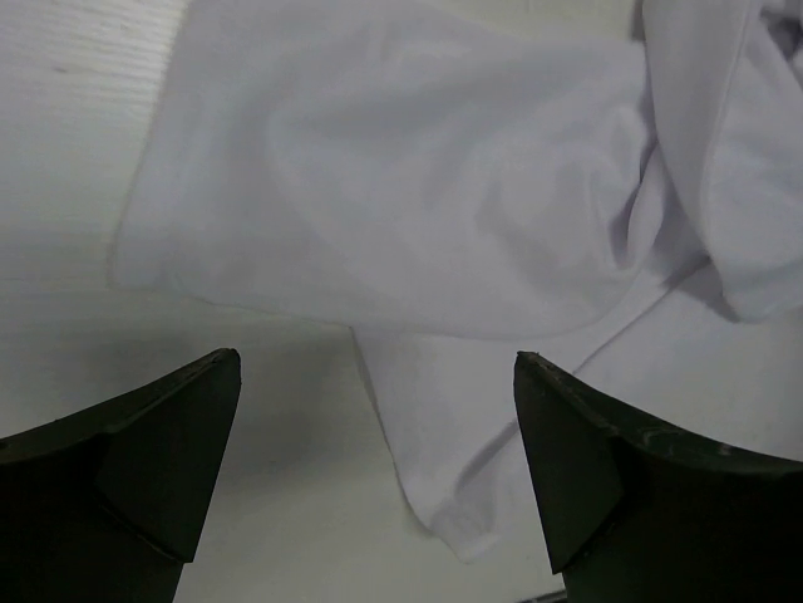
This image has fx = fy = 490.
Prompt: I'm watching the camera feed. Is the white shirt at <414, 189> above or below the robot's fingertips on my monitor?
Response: above

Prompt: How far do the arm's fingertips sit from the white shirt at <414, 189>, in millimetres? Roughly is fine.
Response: 105 mm

